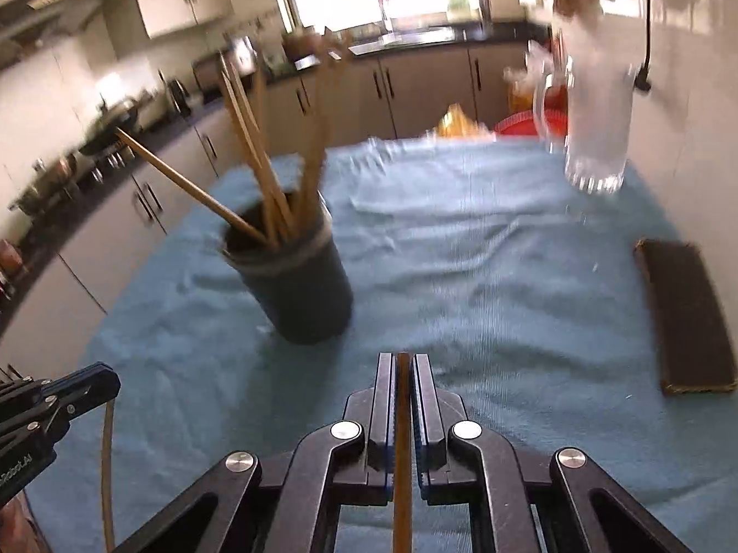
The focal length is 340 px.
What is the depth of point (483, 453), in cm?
6.4
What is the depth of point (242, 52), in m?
1.278
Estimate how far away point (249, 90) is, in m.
1.373
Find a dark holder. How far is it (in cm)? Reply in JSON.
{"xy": [300, 286], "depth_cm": 22.6}
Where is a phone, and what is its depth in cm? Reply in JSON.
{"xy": [683, 343], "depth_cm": 18.7}
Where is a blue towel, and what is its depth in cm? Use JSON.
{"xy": [478, 261], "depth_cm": 30.1}
